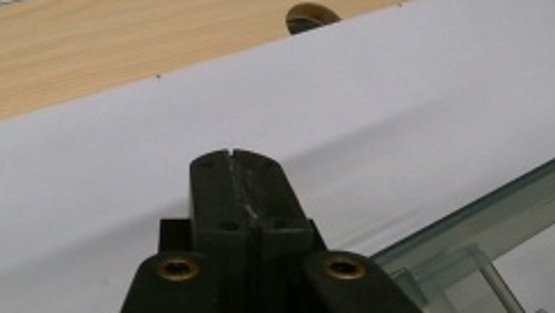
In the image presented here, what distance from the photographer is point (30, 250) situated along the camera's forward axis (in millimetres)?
234

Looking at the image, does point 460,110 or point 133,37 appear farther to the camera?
point 460,110

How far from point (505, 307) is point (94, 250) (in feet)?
0.701

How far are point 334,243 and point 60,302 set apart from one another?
0.510ft

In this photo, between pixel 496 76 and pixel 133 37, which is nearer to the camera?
pixel 133 37

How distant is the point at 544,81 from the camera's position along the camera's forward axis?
1.387 ft

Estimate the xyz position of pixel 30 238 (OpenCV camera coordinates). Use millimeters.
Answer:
(-126, 42, 236)

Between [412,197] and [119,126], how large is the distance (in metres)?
0.187

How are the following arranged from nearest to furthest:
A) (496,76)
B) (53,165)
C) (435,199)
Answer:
(53,165) < (435,199) < (496,76)

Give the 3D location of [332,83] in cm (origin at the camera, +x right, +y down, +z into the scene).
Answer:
(3.5, -4.9, 35.0)

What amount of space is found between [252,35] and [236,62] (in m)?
0.055

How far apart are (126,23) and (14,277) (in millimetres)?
197

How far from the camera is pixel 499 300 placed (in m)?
0.270

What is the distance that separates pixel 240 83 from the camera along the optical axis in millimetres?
326

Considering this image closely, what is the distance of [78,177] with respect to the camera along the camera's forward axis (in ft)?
0.855

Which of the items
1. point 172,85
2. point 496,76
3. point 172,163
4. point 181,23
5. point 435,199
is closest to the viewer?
point 172,163

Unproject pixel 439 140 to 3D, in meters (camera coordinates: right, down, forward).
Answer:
(0.107, -0.010, 0.358)

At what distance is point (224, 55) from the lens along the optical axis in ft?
1.091

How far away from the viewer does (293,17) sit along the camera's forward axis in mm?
418

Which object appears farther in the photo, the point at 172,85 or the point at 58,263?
the point at 172,85

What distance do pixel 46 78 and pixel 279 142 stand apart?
15.5 centimetres

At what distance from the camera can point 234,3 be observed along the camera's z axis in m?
0.389

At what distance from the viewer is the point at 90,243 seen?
0.246m
